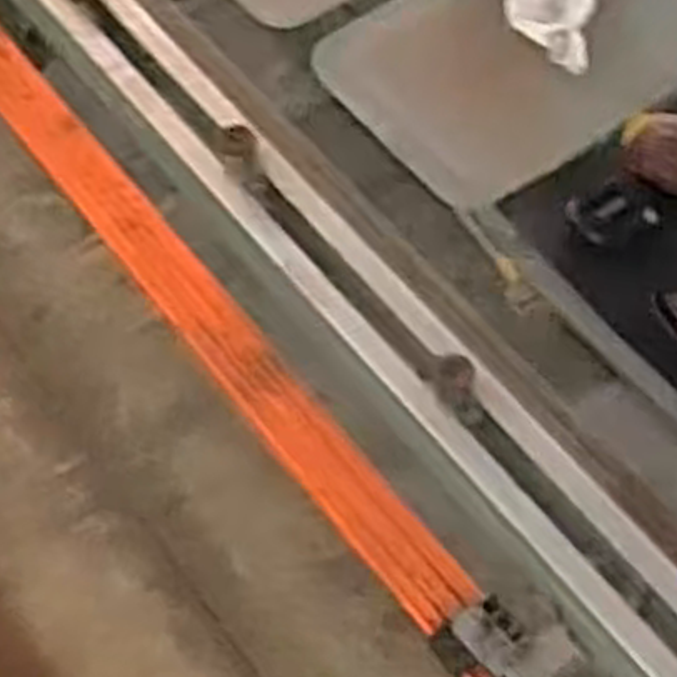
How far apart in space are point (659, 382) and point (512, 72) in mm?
276

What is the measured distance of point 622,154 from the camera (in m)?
0.836

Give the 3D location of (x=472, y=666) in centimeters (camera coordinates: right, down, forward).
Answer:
(9.9, 24.3, 95.6)

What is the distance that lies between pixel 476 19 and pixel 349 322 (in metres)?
0.300

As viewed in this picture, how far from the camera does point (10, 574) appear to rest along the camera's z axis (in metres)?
1.562

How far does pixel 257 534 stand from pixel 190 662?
6.73 inches

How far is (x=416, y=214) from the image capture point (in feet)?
2.817

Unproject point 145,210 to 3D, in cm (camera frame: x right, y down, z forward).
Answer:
(-17.5, -11.6, 125.5)

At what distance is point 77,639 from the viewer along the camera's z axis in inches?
59.72

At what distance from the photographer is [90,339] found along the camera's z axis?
1.724 metres

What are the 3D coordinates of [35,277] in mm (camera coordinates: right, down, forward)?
(-387, -76, 1765)

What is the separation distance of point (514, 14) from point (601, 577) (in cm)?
43.8

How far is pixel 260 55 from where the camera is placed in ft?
3.125

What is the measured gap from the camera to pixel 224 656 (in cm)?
150.9

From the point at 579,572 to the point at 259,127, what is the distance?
0.380 meters

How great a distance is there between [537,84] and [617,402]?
263mm

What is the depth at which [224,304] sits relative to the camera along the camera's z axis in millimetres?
1197

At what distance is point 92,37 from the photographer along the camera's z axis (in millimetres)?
944
